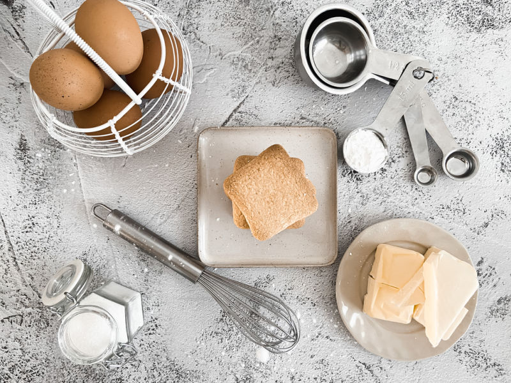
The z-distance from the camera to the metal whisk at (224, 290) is 50 cm.
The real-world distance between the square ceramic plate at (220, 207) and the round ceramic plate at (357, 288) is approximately 15 cm.
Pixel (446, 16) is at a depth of 51 cm.
